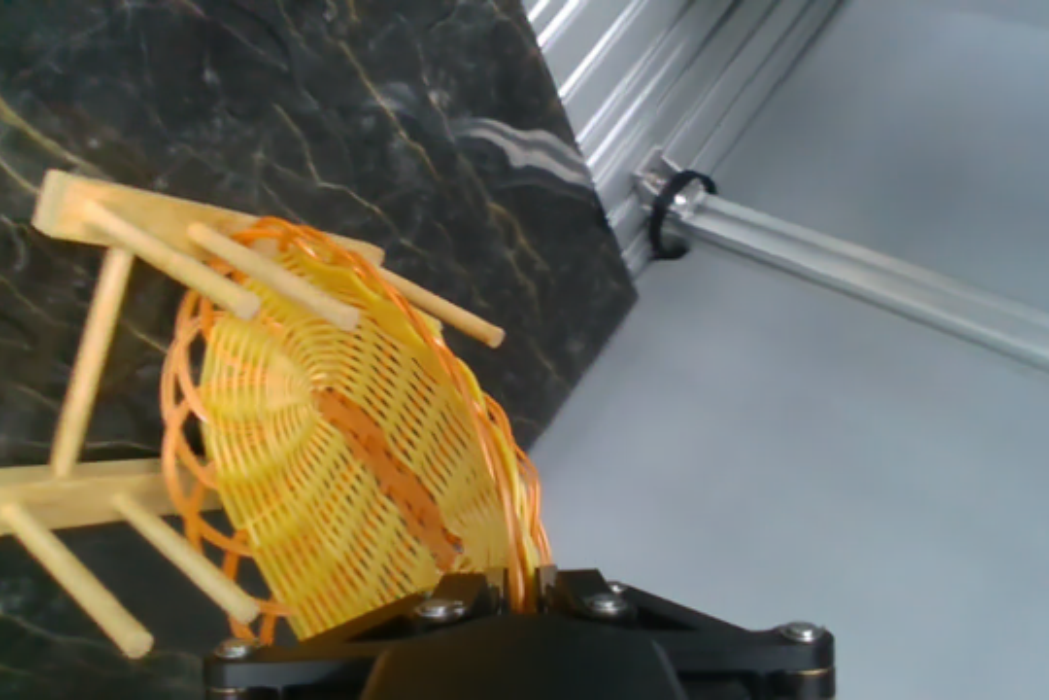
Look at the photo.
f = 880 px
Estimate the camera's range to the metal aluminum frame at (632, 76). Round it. 0.58 m
